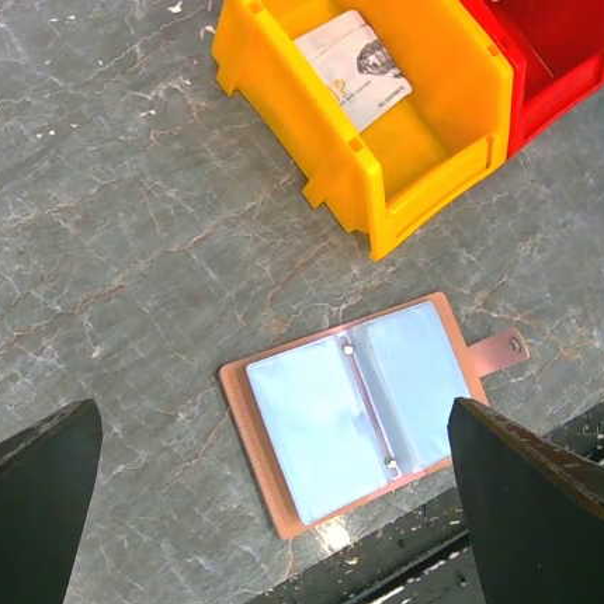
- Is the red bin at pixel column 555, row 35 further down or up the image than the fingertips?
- Up
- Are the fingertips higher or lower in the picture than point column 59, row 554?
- Higher
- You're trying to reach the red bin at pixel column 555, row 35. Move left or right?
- Right
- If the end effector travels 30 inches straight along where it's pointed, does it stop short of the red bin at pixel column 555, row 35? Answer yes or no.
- No
